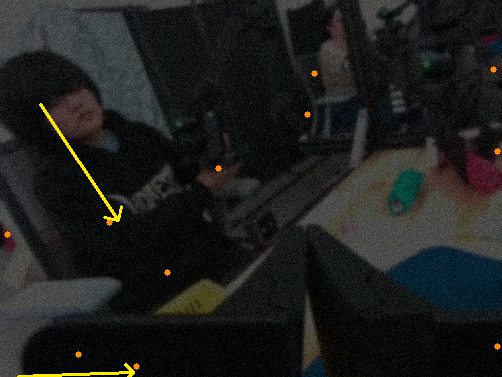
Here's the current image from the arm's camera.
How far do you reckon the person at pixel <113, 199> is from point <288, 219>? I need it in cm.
38.9 centimeters
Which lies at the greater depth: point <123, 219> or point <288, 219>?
point <123, 219>
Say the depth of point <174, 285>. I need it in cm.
77.8 centimeters
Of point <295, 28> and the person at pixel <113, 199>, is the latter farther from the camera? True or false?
false
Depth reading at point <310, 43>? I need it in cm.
351.8 centimeters
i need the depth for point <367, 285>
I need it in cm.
6.6 centimeters
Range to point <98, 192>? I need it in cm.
74.4 centimeters
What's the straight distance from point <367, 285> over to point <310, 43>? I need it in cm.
383.0 centimeters
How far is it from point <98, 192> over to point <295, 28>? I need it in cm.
332.2 centimeters
